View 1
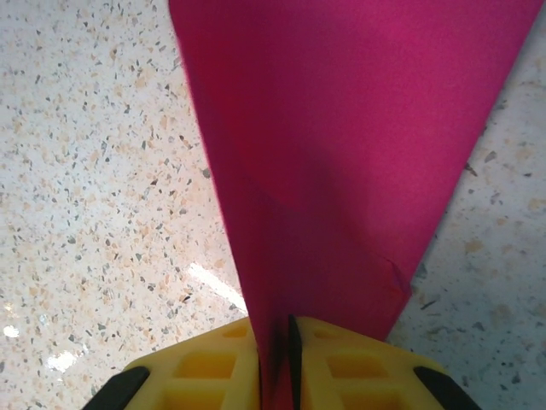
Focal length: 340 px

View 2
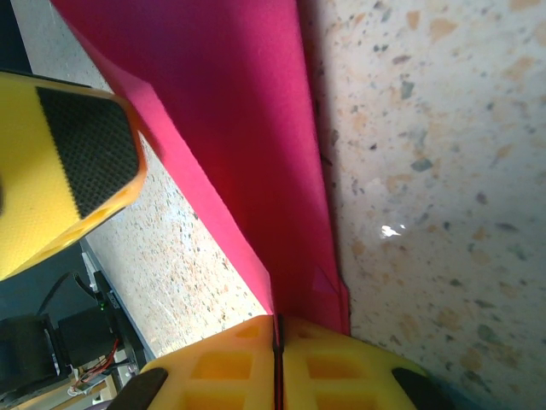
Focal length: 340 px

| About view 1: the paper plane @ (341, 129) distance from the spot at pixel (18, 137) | 6.0 inches |
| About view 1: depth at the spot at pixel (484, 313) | 3.2 inches |
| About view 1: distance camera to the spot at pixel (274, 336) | 3.4 inches |
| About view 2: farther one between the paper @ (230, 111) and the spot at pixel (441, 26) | the paper @ (230, 111) |
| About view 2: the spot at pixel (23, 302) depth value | 25.6 inches |
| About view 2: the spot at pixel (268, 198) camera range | 3.1 inches |
